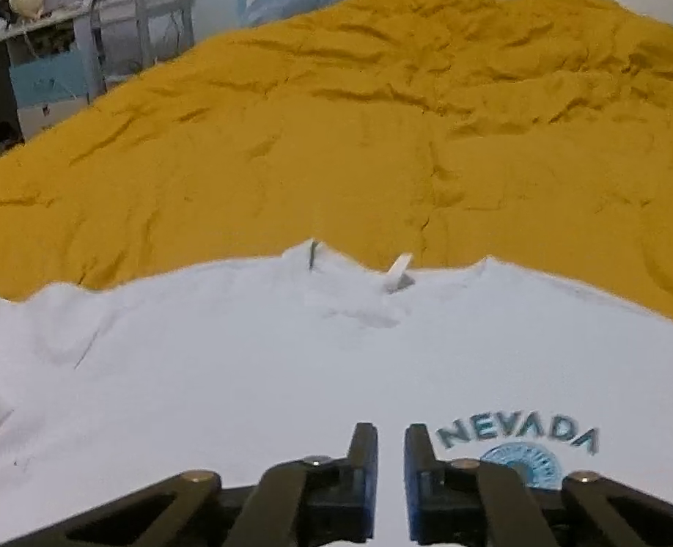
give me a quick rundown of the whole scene A white top with a printed design is spread out in front of a black gripper, next to a large rumpled mustard-yellow cloth. Some furniture and clutter show in the upper left background, with a bit of light blue material at the top.
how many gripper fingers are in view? Two
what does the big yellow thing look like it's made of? Wrinkled fabric
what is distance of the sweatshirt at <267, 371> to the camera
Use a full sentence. Along the camera's viewing axis, the sweatshirt at <267, 371> is 36.8 centimetres out.
